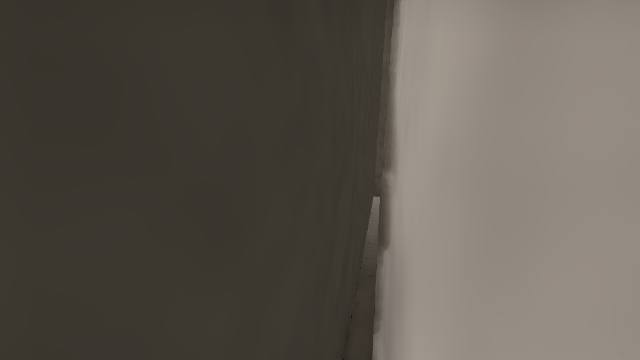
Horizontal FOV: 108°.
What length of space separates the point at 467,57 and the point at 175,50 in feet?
0.676

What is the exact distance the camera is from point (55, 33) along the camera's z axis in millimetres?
121

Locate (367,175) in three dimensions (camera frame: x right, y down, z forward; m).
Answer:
(0.631, -0.060, 3.132)

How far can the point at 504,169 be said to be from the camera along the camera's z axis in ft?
0.222

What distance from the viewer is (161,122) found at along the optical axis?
18.2cm

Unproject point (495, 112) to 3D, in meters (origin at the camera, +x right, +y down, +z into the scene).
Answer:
(0.056, -0.022, 0.076)

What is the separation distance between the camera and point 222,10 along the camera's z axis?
0.782 ft

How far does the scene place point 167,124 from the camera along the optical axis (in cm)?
18.7

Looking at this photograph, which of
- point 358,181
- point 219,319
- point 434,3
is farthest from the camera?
point 358,181

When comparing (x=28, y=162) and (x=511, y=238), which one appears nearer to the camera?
(x=511, y=238)

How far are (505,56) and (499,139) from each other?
0.083 feet

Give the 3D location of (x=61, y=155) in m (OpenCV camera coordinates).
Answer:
(-0.138, -0.013, 0.126)

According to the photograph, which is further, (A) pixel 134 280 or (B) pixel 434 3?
(B) pixel 434 3

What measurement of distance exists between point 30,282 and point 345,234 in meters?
1.258

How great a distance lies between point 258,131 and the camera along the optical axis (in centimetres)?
32.3

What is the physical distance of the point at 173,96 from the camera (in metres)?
0.190

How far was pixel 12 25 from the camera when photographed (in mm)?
107

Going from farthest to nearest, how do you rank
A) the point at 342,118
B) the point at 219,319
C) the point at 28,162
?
the point at 342,118, the point at 219,319, the point at 28,162

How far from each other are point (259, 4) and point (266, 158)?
0.200 m

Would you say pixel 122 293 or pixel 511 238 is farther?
pixel 122 293

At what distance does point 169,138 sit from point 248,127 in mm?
118

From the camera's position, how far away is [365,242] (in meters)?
3.815

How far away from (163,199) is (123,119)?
64mm
